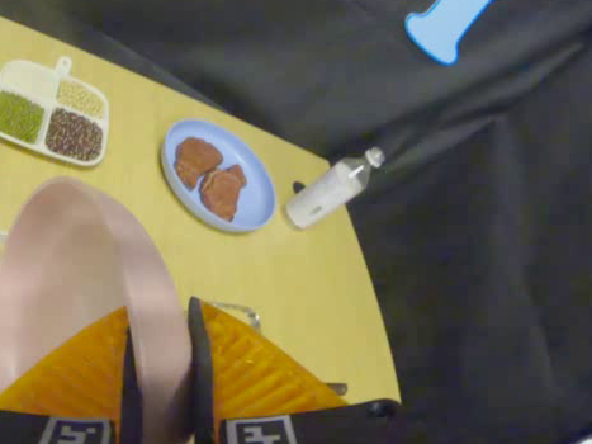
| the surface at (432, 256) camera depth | 1.112 m. |
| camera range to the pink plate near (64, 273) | 0.204 m. |
